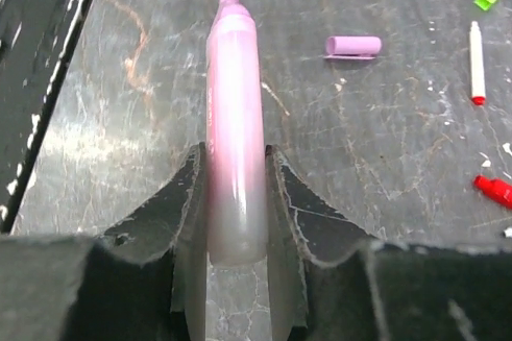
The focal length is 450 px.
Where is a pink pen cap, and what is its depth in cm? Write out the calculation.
Location: (346, 47)
Endpoints: (325, 48), (380, 48)
Size in the image = 380 − 325 = 55 px
True size ≈ 4.3 cm
Depth = focal length × true size / size in the image = 450 × 4.3 / 55 = 35.2 cm
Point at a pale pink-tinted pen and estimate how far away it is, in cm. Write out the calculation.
Location: (236, 143)
Endpoints: (206, 124), (262, 123)
Size in the image = √((262 − 206)² + (124 − 123)²) = 56 px
True size ≈ 1.7 cm
Depth = focal length × true size / size in the image = 450 × 1.7 / 56 = 13.7 cm
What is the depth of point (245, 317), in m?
0.284
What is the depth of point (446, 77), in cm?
37.8
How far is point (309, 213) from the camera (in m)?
0.089
